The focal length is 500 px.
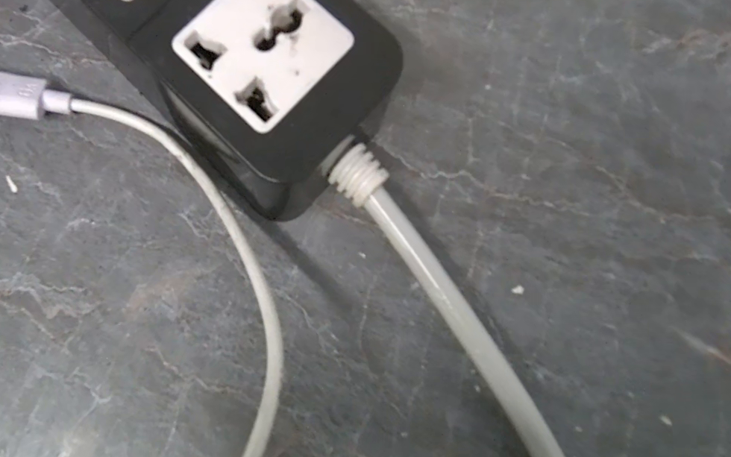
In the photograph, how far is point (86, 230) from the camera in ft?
0.435

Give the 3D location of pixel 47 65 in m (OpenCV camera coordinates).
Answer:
(-0.101, -0.049, 0.141)

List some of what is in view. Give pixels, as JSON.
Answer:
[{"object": "thin white USB cable", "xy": [268, 323]}]

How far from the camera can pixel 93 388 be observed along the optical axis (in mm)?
124

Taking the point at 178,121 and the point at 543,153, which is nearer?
the point at 178,121

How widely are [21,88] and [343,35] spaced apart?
0.315ft

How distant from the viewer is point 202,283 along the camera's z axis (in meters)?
0.136

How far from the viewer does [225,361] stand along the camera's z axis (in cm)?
13.3

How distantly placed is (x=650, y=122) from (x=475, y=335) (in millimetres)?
85

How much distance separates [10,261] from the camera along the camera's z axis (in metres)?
0.127

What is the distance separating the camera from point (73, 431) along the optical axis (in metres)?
0.121

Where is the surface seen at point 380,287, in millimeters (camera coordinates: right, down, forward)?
(3, 15, 145)

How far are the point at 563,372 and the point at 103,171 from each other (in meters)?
0.140

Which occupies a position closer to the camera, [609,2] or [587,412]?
[587,412]

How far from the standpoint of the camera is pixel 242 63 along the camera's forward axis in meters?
0.120

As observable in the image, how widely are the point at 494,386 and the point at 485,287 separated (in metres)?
0.026

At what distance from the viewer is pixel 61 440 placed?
0.120 m
